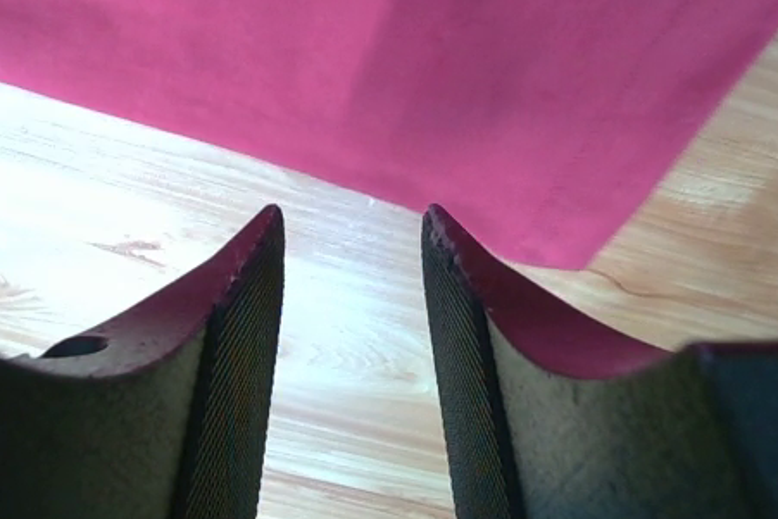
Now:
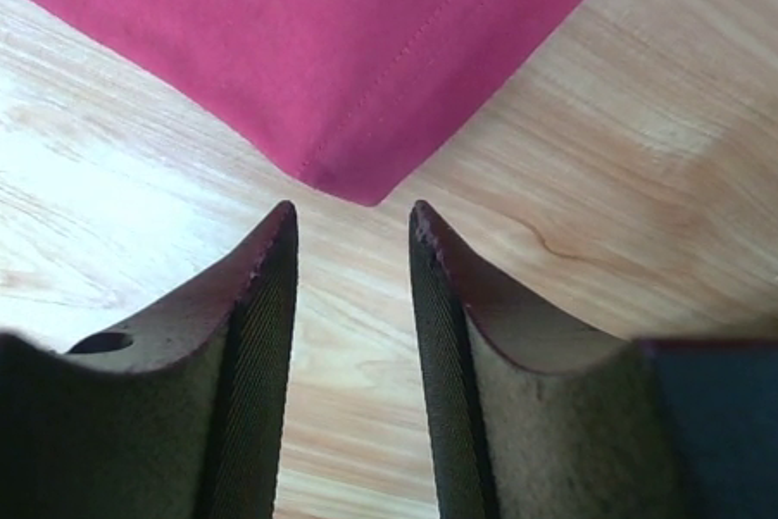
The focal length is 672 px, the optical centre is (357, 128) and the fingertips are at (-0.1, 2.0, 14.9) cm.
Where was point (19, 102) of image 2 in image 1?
[185, 225]
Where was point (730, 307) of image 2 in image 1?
out of view
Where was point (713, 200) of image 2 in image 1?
[776, 238]
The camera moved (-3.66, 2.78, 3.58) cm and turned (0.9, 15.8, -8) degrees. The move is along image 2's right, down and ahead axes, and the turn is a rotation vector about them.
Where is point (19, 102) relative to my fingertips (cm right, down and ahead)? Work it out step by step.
Match in image 1: (185, 225)
Lens distortion: small
Without the rotation = (185, 225) rotated by (-0.9, -15.8, 8) degrees = (-48, 206)
Disparity in y = 206 - 102 = 104 px
Pixels from centre = 206 - 128 = 78 px
Depth = (focal length * move down - pixels from centre * move ahead) / disparity = (672 * 2.78 - 78 * 3.58) / 104 = (1868.16 - 279.24) / 104 = 1588.92 / 104 = 15.3 cm
Right of the camera = (x - centre x) * depth / focal length = (19 - 357) * 15.3 / 672 = -7.7 cm
Down from the camera = (y - centre y) * depth / focal length = (102 - 128) * 15.3 / 672 = -0.6 cm
Offset = (right, down, depth) - fingertips = (-7.7, -0.6, 15.3) - (-0.1, 2.0, 14.9) = (-7.6, -2.6, 0.4) cm
Is that point where the fingertips would close? no
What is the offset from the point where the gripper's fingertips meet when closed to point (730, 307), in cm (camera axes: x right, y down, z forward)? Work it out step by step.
Match in image 1: out of view, so can't triangulate
Depth by eye ≈ 20.4 cm
Right of the camera ≈ 11.5 cm
Down from the camera ≈ 5.5 cm
Offset = (right, down, depth) - fingertips = (11.5, 5.5, 20.4) - (-0.1, 2.0, 14.9) = (11.6, 3.5, 5.5) cm
Is that point where the fingertips would close? no
